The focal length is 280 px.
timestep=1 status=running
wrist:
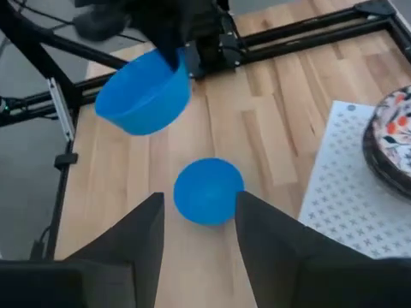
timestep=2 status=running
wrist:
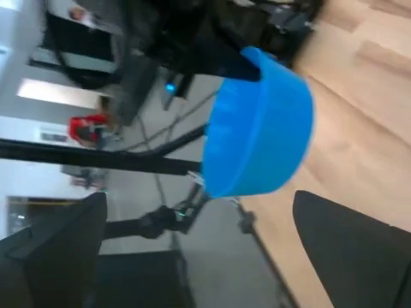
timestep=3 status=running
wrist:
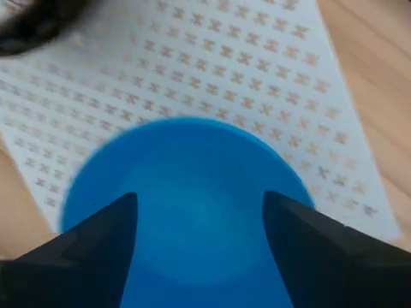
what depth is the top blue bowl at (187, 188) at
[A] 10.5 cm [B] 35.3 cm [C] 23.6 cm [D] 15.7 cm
D

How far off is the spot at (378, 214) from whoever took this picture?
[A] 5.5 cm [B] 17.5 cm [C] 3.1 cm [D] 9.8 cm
B

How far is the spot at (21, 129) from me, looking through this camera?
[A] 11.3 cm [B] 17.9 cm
B

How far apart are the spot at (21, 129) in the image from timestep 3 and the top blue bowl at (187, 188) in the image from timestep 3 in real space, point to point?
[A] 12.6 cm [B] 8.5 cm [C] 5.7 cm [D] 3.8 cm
A

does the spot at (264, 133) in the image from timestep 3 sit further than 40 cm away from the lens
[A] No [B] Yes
A

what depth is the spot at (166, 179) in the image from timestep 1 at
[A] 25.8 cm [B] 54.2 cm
B

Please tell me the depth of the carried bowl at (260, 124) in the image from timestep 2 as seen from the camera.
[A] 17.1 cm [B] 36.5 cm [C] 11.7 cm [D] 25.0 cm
A

